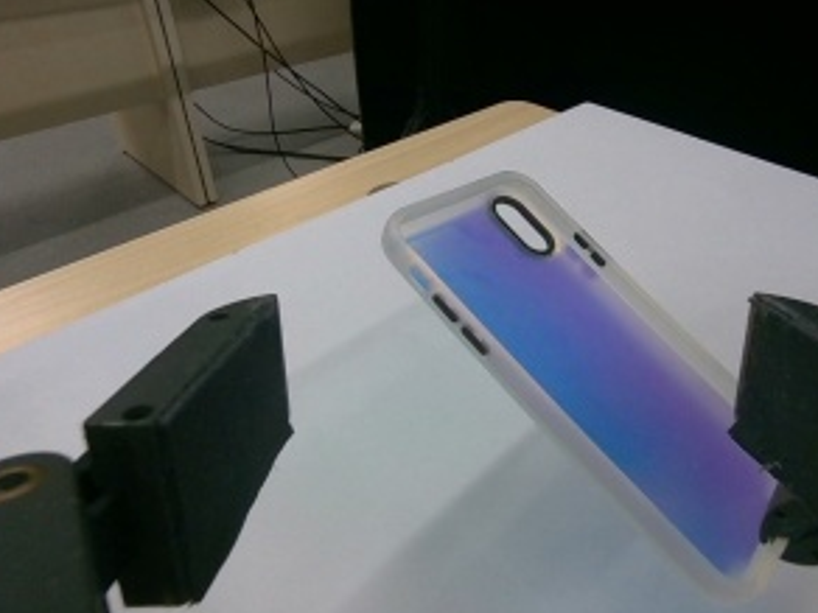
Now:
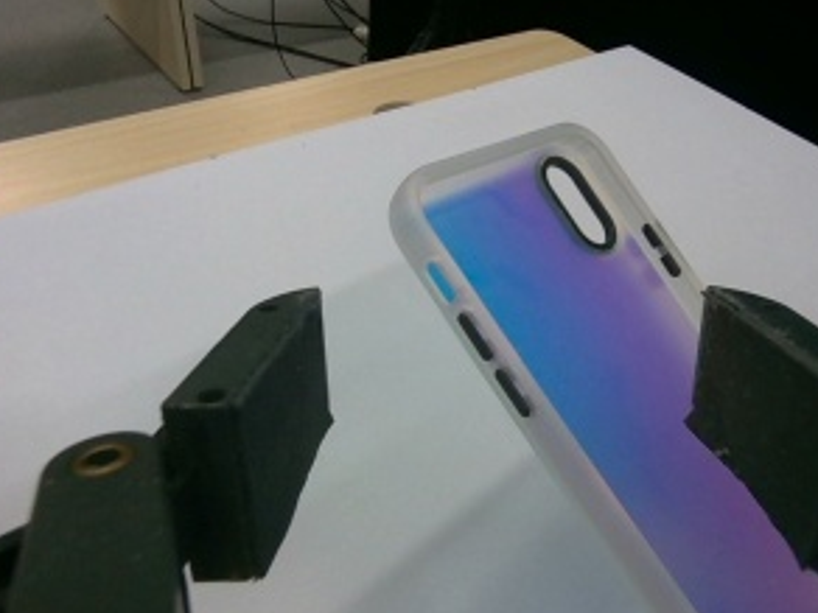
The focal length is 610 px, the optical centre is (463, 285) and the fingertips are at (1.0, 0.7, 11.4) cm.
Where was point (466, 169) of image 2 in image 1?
[434, 210]
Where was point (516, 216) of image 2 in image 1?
[475, 238]
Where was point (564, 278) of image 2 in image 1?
[517, 274]
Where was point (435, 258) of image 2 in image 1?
[414, 264]
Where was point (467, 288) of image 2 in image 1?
[435, 278]
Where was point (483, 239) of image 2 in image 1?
[451, 253]
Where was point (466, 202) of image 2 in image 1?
[436, 231]
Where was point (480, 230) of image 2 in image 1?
[448, 247]
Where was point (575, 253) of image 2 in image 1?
[523, 258]
